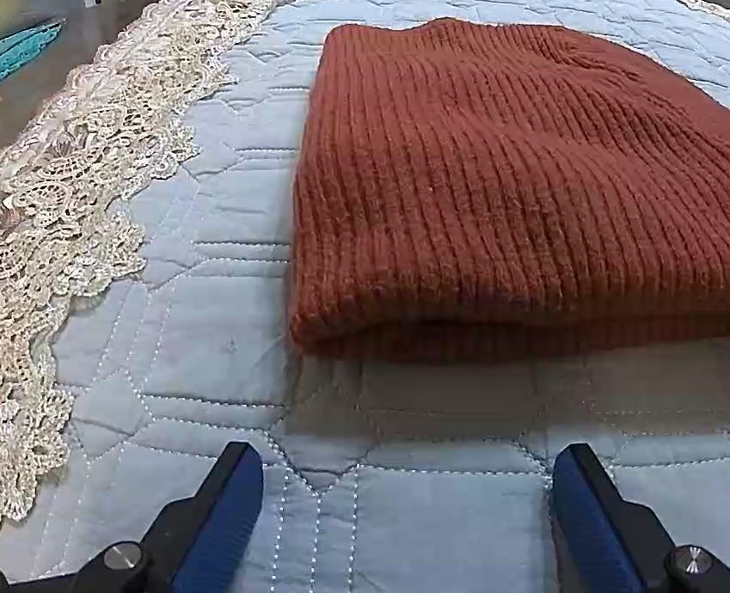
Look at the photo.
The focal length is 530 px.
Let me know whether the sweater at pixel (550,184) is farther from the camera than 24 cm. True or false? False.
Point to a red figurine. No red figurine in this image.
